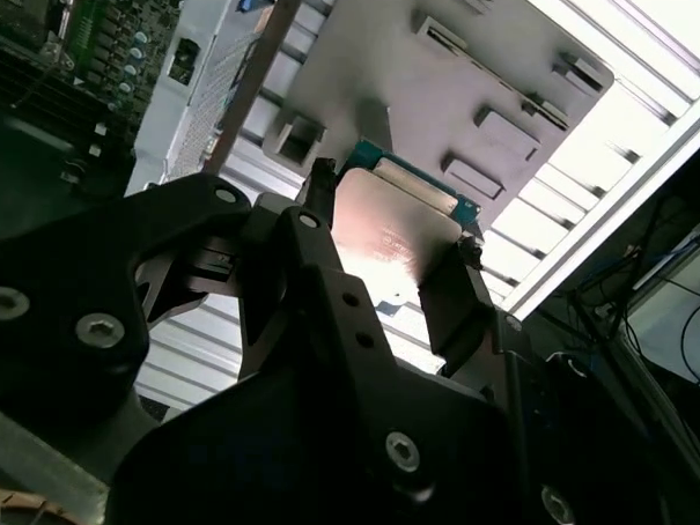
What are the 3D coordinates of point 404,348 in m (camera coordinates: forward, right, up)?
(0.531, 0.063, -0.099)

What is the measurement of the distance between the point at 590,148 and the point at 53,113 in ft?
1.477

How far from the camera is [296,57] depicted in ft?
1.188

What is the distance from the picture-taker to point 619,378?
1159 mm

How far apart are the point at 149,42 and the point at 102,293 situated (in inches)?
13.18

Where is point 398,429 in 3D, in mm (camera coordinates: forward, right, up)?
(65, 7, -24)

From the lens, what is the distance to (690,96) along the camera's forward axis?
37.1cm

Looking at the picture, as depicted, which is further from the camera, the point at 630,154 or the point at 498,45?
the point at 630,154

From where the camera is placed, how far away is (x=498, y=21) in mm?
339

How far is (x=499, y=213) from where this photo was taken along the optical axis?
42.6 centimetres

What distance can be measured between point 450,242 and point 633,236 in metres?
1.481

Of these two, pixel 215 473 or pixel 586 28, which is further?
pixel 586 28

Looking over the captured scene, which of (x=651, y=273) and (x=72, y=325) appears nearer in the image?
(x=72, y=325)

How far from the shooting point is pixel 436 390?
0.277 feet

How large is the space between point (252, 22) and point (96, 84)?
0.162 m

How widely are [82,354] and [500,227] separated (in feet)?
1.395

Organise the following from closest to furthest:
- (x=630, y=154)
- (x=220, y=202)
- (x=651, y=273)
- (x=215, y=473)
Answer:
(x=215, y=473)
(x=220, y=202)
(x=630, y=154)
(x=651, y=273)

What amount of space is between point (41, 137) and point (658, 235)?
1.473 meters

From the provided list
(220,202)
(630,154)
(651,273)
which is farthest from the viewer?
(651,273)

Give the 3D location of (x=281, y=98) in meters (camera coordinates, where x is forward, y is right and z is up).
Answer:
(0.380, -0.057, 0.136)

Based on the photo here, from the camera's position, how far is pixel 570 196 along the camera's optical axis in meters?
0.422

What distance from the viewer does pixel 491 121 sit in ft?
1.210

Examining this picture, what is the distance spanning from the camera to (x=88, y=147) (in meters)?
0.377
